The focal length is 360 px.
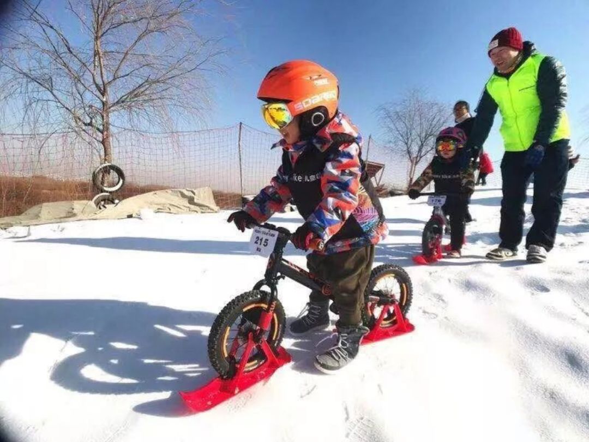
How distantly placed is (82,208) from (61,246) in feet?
8.80

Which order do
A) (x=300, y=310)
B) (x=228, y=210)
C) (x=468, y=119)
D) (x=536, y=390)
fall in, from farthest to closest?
(x=228, y=210), (x=468, y=119), (x=300, y=310), (x=536, y=390)

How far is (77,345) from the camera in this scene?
1952 mm

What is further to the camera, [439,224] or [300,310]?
[439,224]

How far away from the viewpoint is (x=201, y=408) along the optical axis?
1512mm

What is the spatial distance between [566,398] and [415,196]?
2319mm

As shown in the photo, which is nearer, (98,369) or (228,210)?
(98,369)

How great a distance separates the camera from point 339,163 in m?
1.61

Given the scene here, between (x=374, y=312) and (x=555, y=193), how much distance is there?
6.55 feet

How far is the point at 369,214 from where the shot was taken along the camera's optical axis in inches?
72.4

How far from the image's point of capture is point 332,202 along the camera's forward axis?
1.55 metres

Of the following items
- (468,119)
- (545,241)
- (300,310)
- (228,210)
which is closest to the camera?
(300,310)

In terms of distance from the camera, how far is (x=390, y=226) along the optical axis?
17.0 feet

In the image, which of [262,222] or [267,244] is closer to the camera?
[267,244]

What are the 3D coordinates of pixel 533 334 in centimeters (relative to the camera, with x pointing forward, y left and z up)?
(199, -134, -64)

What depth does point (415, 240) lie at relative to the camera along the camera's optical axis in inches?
174

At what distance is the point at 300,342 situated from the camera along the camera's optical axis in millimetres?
2109

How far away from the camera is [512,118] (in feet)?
10.4

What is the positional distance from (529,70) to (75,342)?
3804mm

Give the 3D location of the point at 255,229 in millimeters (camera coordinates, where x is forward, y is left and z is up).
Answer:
(1809, 198, -43)

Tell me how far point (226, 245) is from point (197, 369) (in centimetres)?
235

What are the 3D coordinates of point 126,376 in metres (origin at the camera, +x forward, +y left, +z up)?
(1.74, 0.82, -0.76)

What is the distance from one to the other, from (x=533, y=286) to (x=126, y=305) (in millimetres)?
2853
